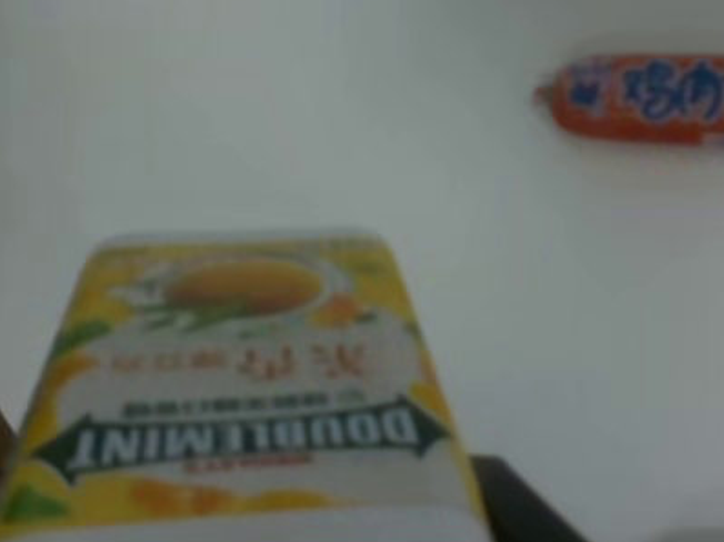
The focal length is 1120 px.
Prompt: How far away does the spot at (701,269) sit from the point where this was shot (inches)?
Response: 14.0

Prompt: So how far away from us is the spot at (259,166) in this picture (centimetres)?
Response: 42.4

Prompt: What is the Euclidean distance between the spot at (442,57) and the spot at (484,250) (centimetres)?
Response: 7.2

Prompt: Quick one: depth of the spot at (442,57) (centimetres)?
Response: 40.0

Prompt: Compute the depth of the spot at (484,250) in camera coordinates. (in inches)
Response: 15.2

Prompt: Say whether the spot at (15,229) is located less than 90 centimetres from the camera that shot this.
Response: Yes.

